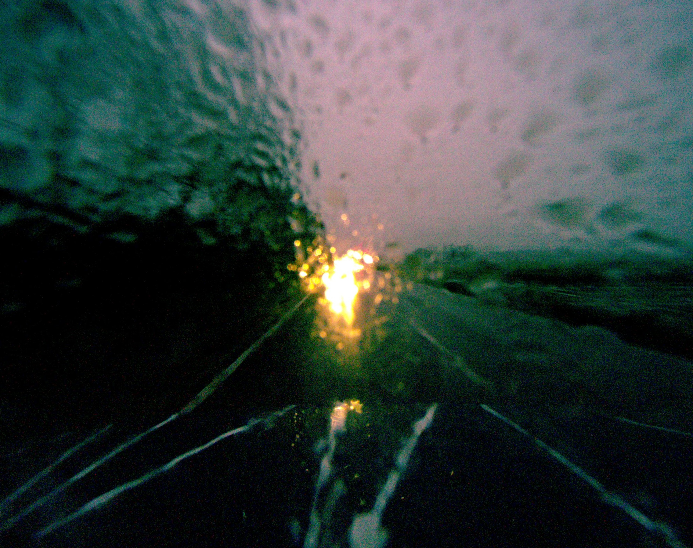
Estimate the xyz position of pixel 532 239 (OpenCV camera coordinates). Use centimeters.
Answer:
(151, -28, 228)

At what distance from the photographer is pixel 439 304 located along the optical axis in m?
10.7

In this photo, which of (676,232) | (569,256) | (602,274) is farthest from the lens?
(602,274)

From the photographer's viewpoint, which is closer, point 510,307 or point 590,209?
point 590,209

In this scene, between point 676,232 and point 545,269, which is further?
point 545,269

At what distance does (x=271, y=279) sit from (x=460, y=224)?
26648 mm

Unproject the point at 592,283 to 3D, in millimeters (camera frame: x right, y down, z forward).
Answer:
(26936, 974, 31044)

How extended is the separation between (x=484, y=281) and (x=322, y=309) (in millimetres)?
32217

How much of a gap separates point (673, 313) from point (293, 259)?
115 ft

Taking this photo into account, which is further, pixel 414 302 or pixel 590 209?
pixel 414 302

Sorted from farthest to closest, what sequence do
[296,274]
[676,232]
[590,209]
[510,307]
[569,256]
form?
[296,274] → [510,307] → [569,256] → [590,209] → [676,232]

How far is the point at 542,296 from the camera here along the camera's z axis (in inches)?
807

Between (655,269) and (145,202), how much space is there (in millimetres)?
77918

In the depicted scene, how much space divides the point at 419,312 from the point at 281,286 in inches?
576

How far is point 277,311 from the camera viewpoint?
34.1 ft

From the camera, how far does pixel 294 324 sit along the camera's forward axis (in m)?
7.58

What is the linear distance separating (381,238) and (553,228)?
1.49m

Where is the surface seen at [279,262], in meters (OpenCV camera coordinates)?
(-8.10, -1.44, 33.18)

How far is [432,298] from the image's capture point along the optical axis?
1251 centimetres

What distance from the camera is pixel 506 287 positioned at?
89.4ft

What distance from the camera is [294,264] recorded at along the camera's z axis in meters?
39.5

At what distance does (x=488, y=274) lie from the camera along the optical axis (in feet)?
165

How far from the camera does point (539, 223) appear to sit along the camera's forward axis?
2.32 meters
